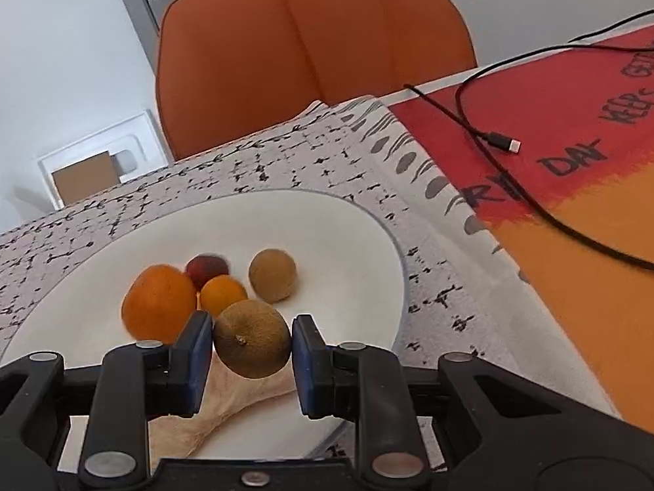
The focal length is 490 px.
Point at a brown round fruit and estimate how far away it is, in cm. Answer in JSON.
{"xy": [272, 275], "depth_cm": 24.1}
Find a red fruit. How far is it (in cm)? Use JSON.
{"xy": [205, 266], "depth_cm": 25.3}
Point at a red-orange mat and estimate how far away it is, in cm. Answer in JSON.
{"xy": [635, 232], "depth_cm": 19.9}
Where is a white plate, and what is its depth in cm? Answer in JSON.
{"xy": [346, 232], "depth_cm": 23.4}
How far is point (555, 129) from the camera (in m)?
0.309
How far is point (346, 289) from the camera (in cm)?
22.0
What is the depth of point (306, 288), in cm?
24.2
